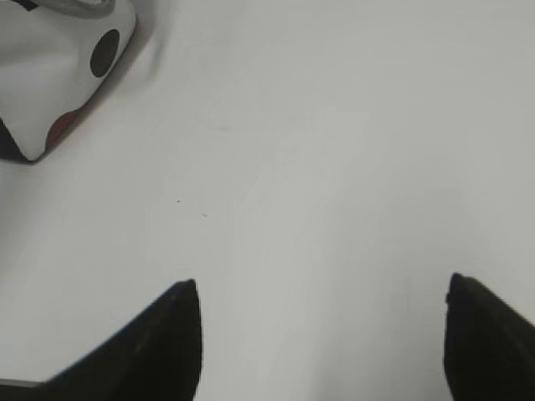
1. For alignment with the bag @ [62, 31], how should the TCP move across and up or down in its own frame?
206 mm left and 33 mm up
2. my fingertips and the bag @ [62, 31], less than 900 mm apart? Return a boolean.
true
